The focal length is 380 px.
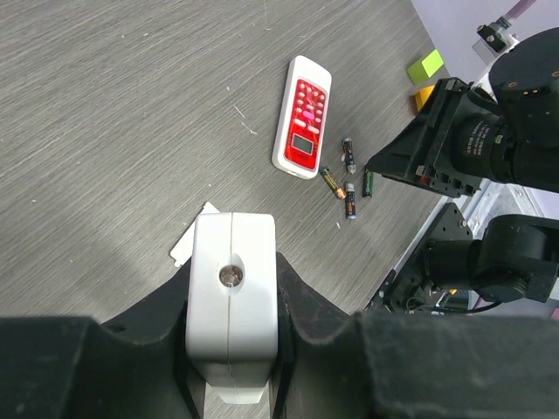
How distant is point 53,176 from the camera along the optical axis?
0.276 m

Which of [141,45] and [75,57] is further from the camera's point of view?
[141,45]

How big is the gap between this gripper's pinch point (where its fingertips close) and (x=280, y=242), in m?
0.247

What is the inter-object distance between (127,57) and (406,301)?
412 millimetres

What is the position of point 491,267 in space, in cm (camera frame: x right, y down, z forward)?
(22.3, 6.2, 42.1)

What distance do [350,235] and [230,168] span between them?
17.1 centimetres

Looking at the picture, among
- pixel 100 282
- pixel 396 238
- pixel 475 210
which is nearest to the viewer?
pixel 100 282

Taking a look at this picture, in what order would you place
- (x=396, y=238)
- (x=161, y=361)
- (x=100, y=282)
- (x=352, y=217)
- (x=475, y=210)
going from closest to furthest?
(x=161, y=361), (x=100, y=282), (x=352, y=217), (x=396, y=238), (x=475, y=210)

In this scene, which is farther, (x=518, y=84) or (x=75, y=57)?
(x=75, y=57)

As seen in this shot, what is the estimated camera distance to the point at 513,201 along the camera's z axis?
26.81 inches

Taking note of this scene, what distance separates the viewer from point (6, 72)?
266 millimetres

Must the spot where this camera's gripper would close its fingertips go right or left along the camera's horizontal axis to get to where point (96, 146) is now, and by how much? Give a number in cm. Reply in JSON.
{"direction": "left", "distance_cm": 13.3}

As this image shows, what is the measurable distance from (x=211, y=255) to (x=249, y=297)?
13mm

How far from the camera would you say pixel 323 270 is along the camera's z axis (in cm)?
42.3

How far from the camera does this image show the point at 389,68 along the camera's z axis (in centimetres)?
53.6

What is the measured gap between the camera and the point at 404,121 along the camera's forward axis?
1.769 ft

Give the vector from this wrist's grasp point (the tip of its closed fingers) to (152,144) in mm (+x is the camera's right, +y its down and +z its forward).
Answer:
(-95, -77, 178)

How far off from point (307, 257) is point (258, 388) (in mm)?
311

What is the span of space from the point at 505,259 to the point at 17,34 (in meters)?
0.494

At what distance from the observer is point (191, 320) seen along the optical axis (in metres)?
0.079

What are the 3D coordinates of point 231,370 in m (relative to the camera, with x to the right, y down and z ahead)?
(-0.011, 0.037, 0.084)

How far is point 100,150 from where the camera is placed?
299 millimetres

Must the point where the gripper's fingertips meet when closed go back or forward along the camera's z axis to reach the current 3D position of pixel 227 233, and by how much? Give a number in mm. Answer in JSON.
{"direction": "back", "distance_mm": 59}

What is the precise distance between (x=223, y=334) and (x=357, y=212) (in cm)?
40.1

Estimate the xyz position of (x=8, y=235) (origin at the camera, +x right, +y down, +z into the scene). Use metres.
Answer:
(-0.197, 0.019, 0.254)

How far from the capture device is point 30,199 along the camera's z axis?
265mm

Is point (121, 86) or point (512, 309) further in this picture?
point (512, 309)
